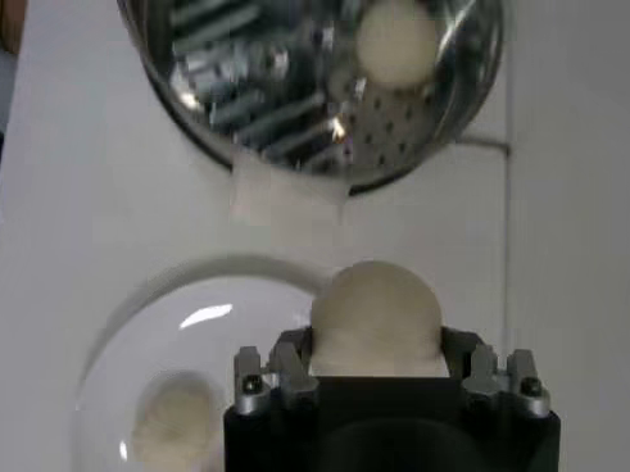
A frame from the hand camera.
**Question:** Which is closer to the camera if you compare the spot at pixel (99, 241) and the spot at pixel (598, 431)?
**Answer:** the spot at pixel (598, 431)

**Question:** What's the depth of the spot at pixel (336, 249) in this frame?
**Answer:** ~51.9 cm

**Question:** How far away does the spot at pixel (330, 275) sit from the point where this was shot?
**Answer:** ~51.2 cm

